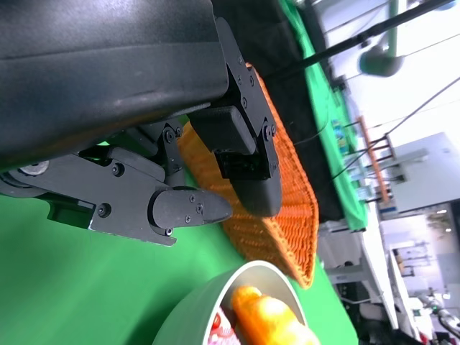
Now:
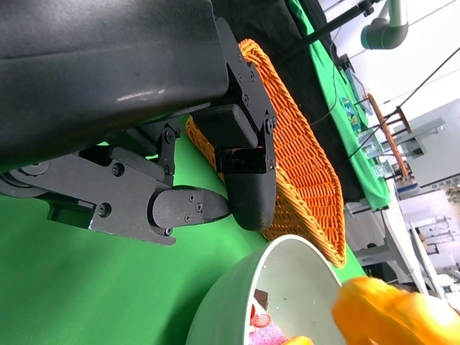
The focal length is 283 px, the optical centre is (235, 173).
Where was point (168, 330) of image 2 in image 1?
[135, 336]
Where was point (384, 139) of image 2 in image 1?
[369, 163]
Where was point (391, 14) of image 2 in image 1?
[390, 44]
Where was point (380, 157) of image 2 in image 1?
[365, 180]
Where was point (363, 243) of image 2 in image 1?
[341, 260]
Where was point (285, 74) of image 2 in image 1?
[280, 92]
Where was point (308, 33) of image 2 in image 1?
[307, 55]
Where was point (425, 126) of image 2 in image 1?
[409, 154]
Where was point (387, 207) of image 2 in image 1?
[365, 229]
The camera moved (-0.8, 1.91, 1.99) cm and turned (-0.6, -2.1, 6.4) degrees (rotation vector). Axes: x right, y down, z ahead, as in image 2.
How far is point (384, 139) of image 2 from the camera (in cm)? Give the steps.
In image 1: (369, 163)
Lens distortion: small
Corrected for the turn = (369, 163) rotated by (0.6, 2.1, -6.4) degrees = (380, 144)
Parallax in y = 144 - 139 = 5 px, too small to triangulate
Estimated depth: about 103.6 cm
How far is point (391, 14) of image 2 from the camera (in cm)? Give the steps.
In image 1: (390, 44)
Lens distortion: small
Corrected for the turn = (390, 44) rotated by (0.6, 2.1, -6.4) degrees = (389, 20)
Parallax in y = 20 - 14 = 6 px, too small to triangulate
Estimated depth: about 122.6 cm
